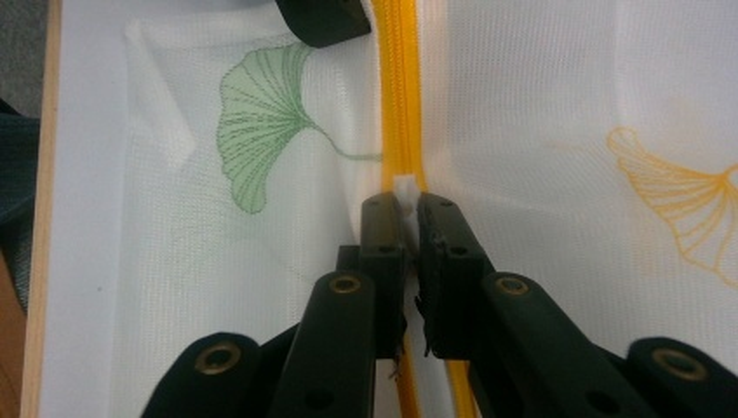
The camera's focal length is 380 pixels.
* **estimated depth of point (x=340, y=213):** 13.0 centimeters
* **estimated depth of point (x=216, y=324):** 13.3 centimeters
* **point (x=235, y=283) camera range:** 13.5 centimeters
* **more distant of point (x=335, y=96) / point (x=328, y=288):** Point (x=335, y=96)
